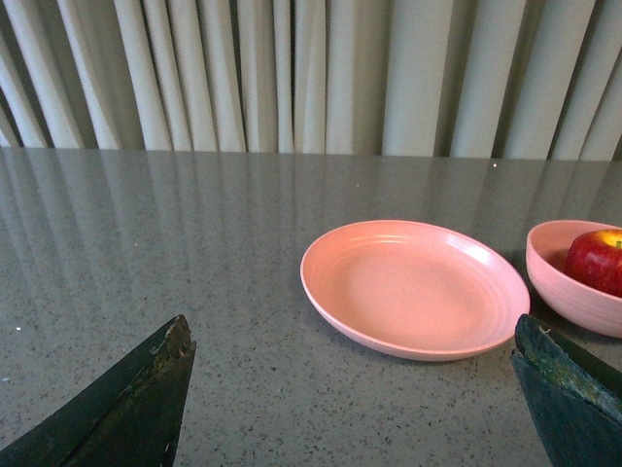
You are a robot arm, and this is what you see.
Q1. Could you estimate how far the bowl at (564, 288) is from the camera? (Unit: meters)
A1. 0.292 meters

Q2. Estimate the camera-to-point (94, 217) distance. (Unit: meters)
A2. 0.484 meters

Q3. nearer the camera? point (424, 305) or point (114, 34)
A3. point (424, 305)

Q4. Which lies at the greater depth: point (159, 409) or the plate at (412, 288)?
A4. the plate at (412, 288)

